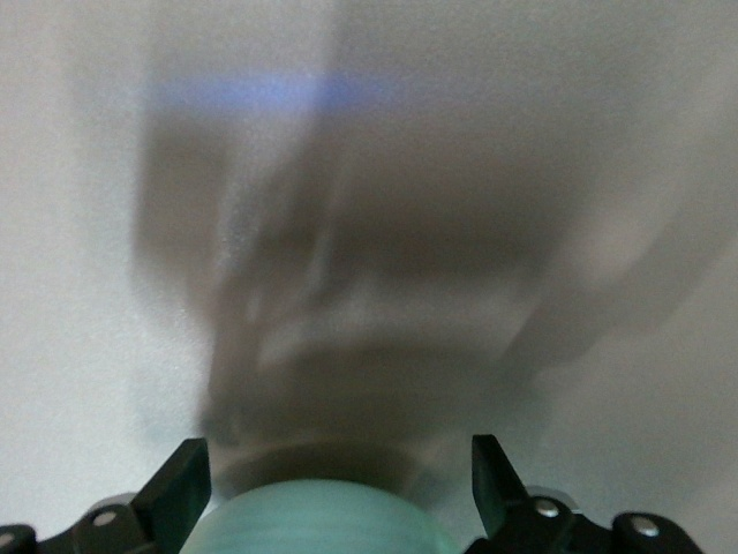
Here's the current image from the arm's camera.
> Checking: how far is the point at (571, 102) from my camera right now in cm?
9.7 centimeters, roughly.
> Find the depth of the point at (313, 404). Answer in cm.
Roughly 15.0 centimeters from the viewpoint.
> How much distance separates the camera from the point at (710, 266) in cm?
Roughly 12.1 centimeters.
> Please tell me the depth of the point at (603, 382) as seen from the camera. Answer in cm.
It's about 14.6 centimeters away.
